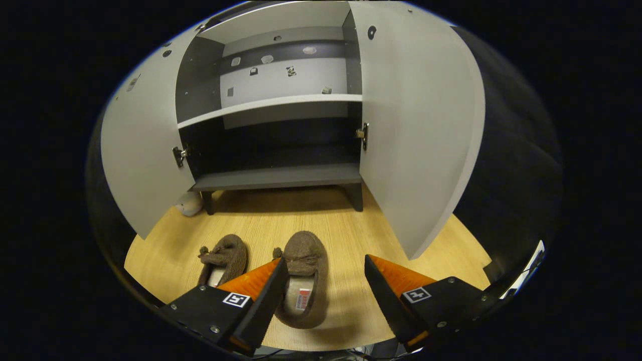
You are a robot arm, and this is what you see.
### Which is further off, the point at <243, 231> or the point at <273, 189>?
The point at <273, 189>

### What's the camera depth reading for the point at <445, 167>?
11.4 centimeters

### Is distance camera to the point at <456, 160> smaller than 20 centimeters? (Y/N)
Y

### What's the depth of the point at <363, 66> in this frame?
24.5 centimeters

### Next: the point at <205, 183> or the point at <248, 260>, which is closer to the camera?
The point at <248, 260>

### Give the 3D distance separating the point at <243, 231> and the point at <456, 160>.
46.0 centimeters

